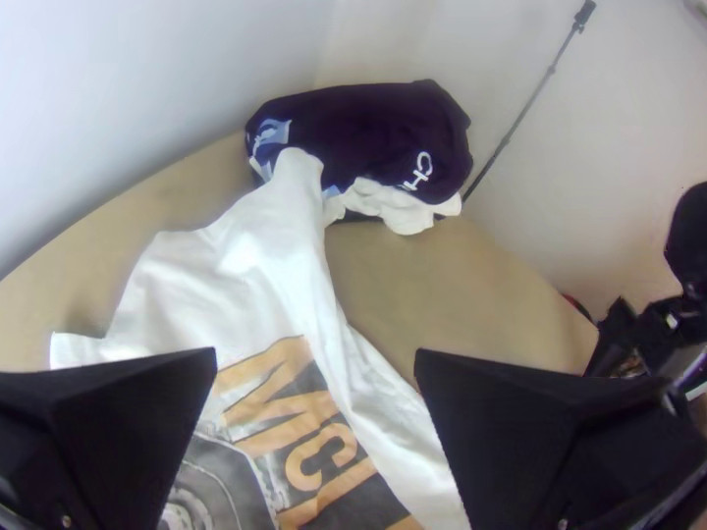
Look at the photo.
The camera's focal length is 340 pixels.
point 232,116 camera range = 591 mm
point 176,122 z distance from camera = 462 mm
camera-nearest of point 500,404 and point 559,298 = point 500,404
measured depth of point 389,16 = 870 mm
point 462,377 z-depth = 82 mm
point 128,374 depth (from camera) = 56 mm
true distance point 176,122 to point 559,298 = 723 mm
